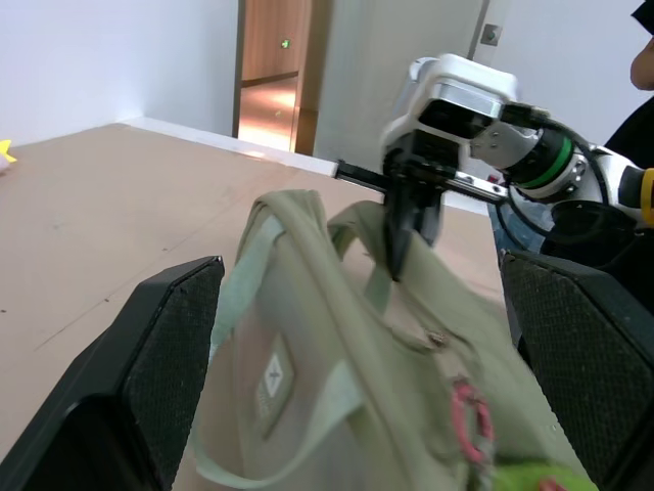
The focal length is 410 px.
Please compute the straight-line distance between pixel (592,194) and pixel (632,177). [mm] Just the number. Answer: 33
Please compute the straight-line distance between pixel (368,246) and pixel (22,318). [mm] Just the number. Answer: 290
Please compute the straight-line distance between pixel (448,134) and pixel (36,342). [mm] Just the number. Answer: 349
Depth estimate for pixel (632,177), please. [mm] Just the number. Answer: 334
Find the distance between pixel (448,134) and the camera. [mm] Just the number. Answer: 281
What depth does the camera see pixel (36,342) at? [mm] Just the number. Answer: 310
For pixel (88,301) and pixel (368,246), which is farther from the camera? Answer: pixel (88,301)
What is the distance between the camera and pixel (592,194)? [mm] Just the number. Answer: 340
